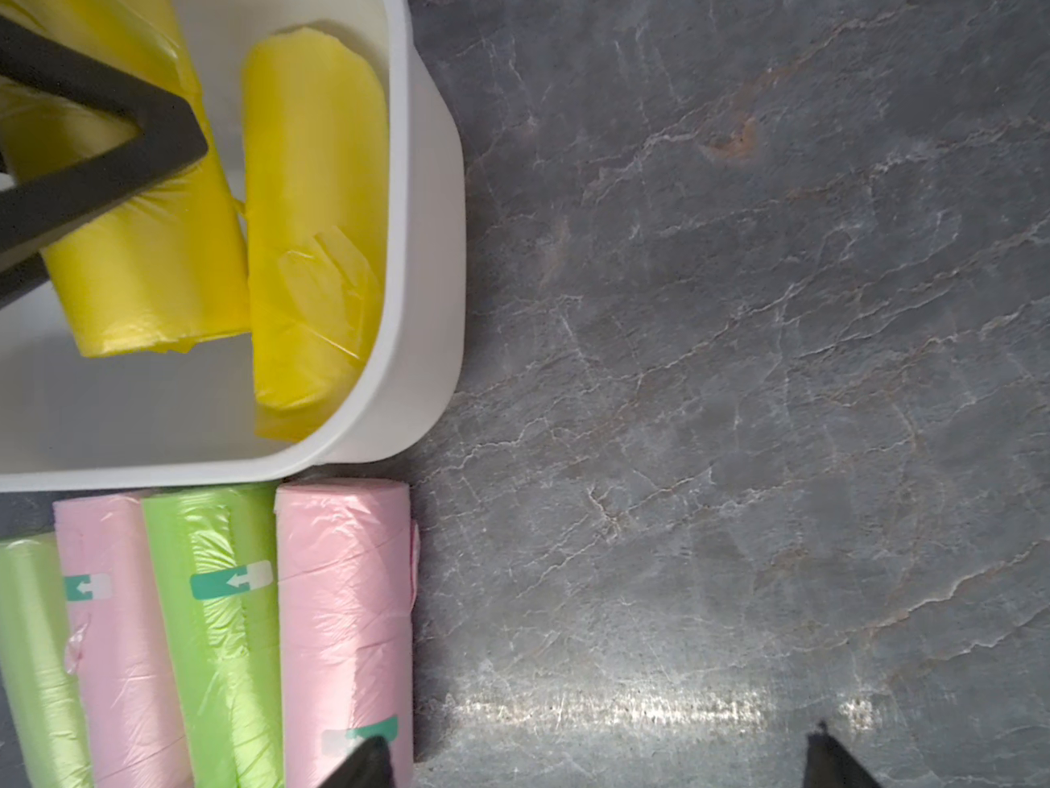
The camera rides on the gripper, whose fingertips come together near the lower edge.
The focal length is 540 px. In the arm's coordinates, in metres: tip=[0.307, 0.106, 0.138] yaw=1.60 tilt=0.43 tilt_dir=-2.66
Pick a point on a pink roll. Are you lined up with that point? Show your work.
Pink roll: at (344, 522)
Going straight down, the gripper lands at: (656, 574)
Error right in the image ≈ -0.115 m
Error up in the image ≈ 0.021 m
Image right, in the arm's axes = (cos(yaw), sin(yaw)) = (cos(1.60), sin(1.60)) = (-0.029, 1.000)
Image up, in the arm's axes = (-sin(yaw), cos(yaw)) = (-1.000, -0.029)
Move = error right * image right + error up * image up = -0.115 * (-0.029, 1.000) + 0.021 * (-1.000, -0.029) = (-0.018, -0.116) m
Target = tip + move = (0.307, 0.106) + (-0.018, -0.116) = (0.289, -0.010) m
Length of the move = sqrt((-0.018)^2 + (-0.116)^2) = 0.117 m
Lined up (within 0.02 m)? 0.117 >= 0.02, so no
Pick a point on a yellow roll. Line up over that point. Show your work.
Yellow roll: at (317, 122)
Going straight down, the gripper lands at: (656, 574)
Error right in the image ≈ -0.110 m
Error up in the image ≈ 0.149 m
Image right, in the arm's axes = (cos(yaw), sin(yaw)) = (cos(1.60), sin(1.60)) = (-0.029, 1.000)
Image up, in the arm's axes = (-sin(yaw), cos(yaw)) = (-1.000, -0.029)
Move = error right * image right + error up * image up = -0.110 * (-0.029, 1.000) + 0.149 * (-1.000, -0.029) = (-0.146, -0.114) m
Target = tip + move = (0.307, 0.106) + (-0.146, -0.114) = (0.161, -0.008) m
Length of the move = sqrt((-0.146)^2 + (-0.114)^2) = 0.185 m
Lined up already (within 0.02 m)? 0.185 >= 0.02, so no
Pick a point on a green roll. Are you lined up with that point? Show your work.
Green roll: at (215, 525)
Going straight down, the gripper lands at: (656, 574)
Error right in the image ≈ -0.173 m
Error up in the image ≈ 0.018 m
Image right, in the arm's axes = (cos(yaw), sin(yaw)) = (cos(1.60), sin(1.60)) = (-0.029, 1.000)
Image up, in the arm's axes = (-sin(yaw), cos(yaw)) = (-1.000, -0.029)
Move = error right * image right + error up * image up = -0.173 * (-0.029, 1.000) + 0.018 * (-1.000, -0.029) = (-0.013, -0.174) m
Target = tip + move = (0.307, 0.106) + (-0.013, -0.174) = (0.294, -0.068) m
Length of the move = sqrt((-0.013)^2 + (-0.174)^2) = 0.174 m
Lined up (within 0.02 m)? 0.174 >= 0.02, so no
